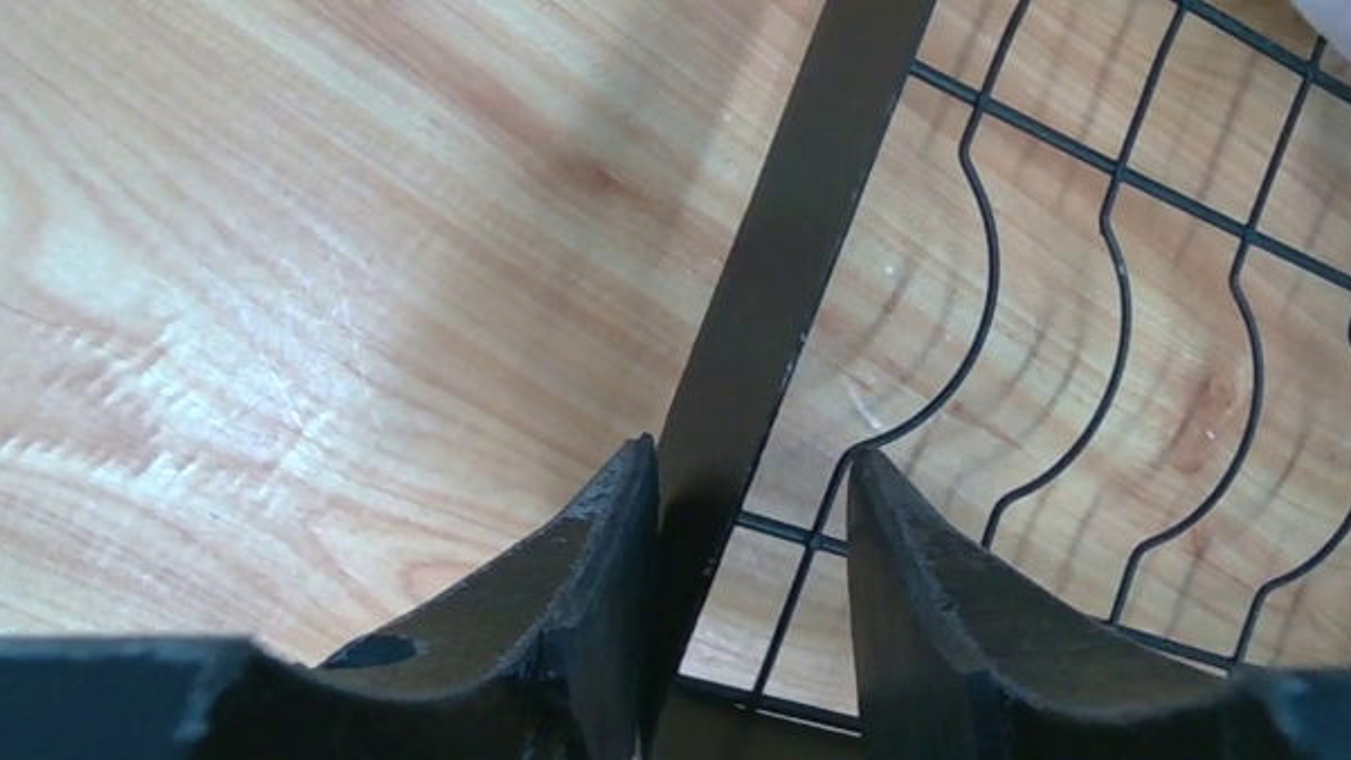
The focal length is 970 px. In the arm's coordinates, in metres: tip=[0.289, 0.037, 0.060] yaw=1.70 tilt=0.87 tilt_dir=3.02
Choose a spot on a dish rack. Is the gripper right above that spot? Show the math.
Dish rack: at (1255, 403)
Going straight down, the gripper lands at: (756, 463)
Offset right in the image ~ 0.145 m
Offset up in the image ~ 0.000 m
Image right, in the arm's axes = (cos(yaw), sin(yaw)) = (cos(1.70), sin(1.70)) = (-0.129, 0.992)
Image up, in the arm's axes = (-sin(yaw), cos(yaw)) = (-0.992, -0.129)
Move = offset right * image right + offset up * image up = 0.145 * (-0.129, 0.992) + 0.000 * (-0.992, -0.129) = (-0.019, 0.144) m
Goal = tip + move = (0.289, 0.037) + (-0.019, 0.144) = (0.270, 0.181) m
Distance to move = sqrt((-0.019)**2 + 0.144**2) = 0.145 m
Lined up (within 0.02 m)? 0.145 >= 0.02, so no
